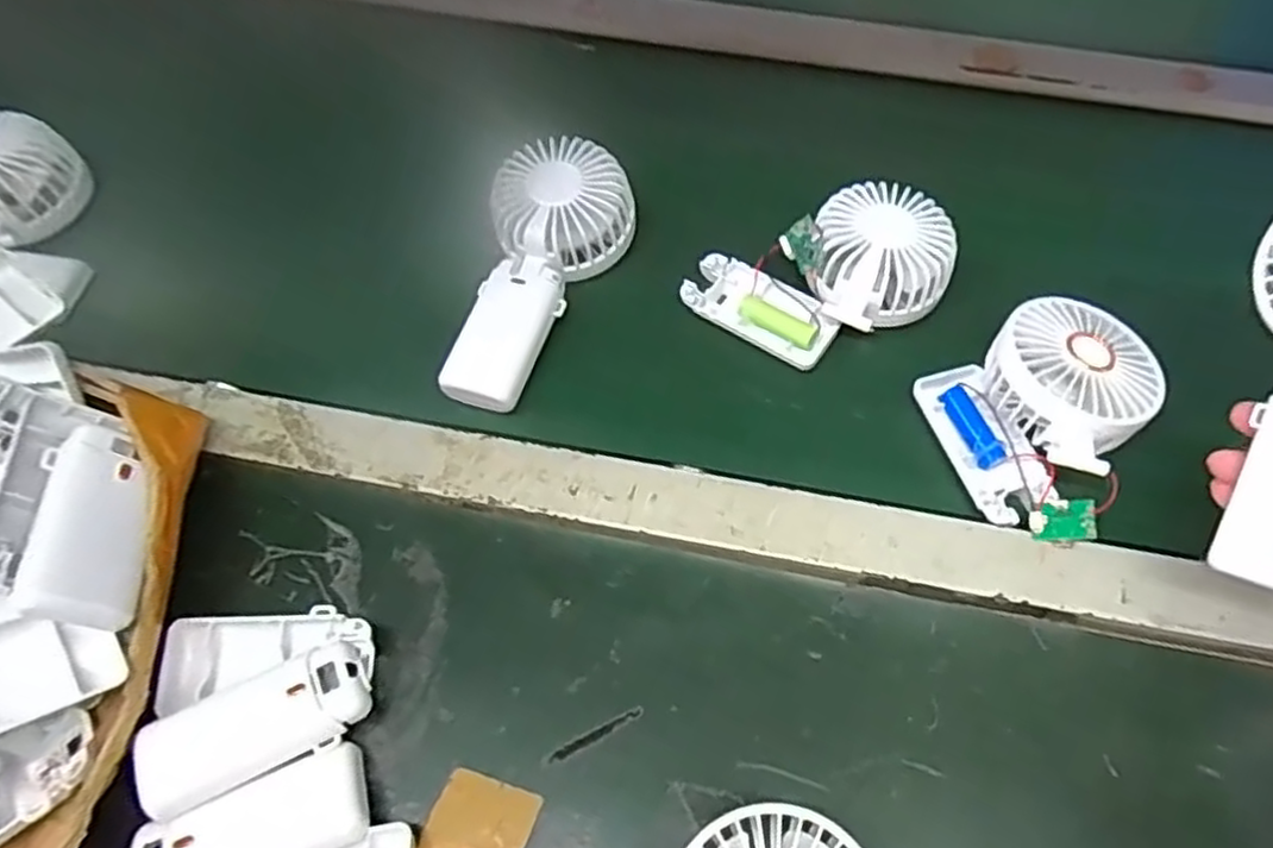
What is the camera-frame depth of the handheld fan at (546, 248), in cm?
48.7
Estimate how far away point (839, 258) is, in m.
0.458
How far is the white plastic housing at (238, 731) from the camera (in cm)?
35.9
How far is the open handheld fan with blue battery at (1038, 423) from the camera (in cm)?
43.6
